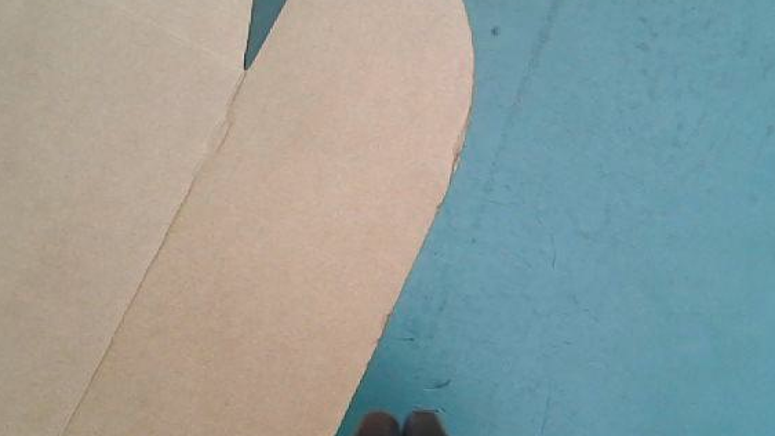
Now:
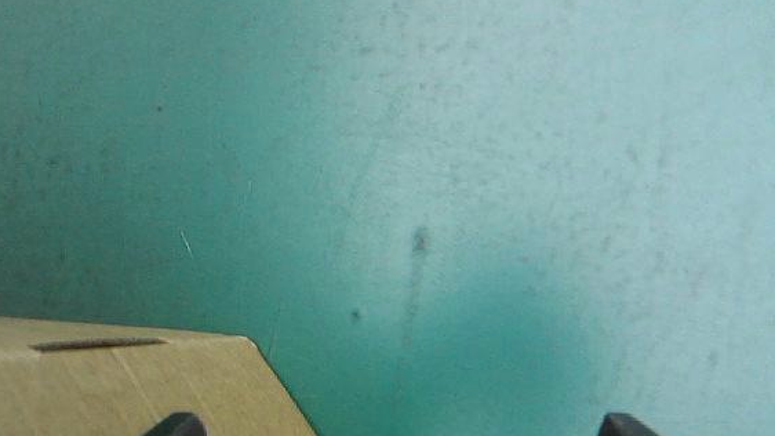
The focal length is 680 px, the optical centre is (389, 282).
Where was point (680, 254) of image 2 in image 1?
[761, 45]
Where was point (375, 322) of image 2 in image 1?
[511, 41]
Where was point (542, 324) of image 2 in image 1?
[648, 75]
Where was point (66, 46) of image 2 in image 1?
out of view
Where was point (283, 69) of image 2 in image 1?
out of view
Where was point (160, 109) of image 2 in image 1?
out of view
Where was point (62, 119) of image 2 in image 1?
out of view
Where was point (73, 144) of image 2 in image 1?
out of view
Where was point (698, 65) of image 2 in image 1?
out of view
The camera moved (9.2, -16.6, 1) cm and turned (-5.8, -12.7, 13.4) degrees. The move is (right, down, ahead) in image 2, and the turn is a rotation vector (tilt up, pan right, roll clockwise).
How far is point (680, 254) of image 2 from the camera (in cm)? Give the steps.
Same point in image 1: (761, 45)
Lens distortion: small
Corrected for the turn = (761, 45) rotated by (5.8, 12.7, -13.4) degrees = (921, -201)
Shift in y = -201 - 254 = -455 px
Pixels from centre = -201 - 282 = -483 px
Depth = (focal length · move down - pixels from centre · move ahead) / shift = (680 · (-16.6) - (-483) · 1) / (-455) = (-11288 - (-483)) / (-455) = -10805 / (-455) = 23.7 cm
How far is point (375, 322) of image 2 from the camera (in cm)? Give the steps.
Same point in image 1: (511, 41)
Lens distortion: small
Corrected for the turn = (511, 41) rotated by (5.8, 12.7, -13.4) degrees = (608, -100)
Shift in y = -100 - 322 = -422 px
Pixels from centre = -100 - 282 = -382 px
Depth = (focal length · move down - pixels from centre · move ahead) / shift = (680 · (-16.6) - (-382) · 1) / (-422) = (-11288 - (-382)) / (-422) = -10906 / (-422) = 25.8 cm
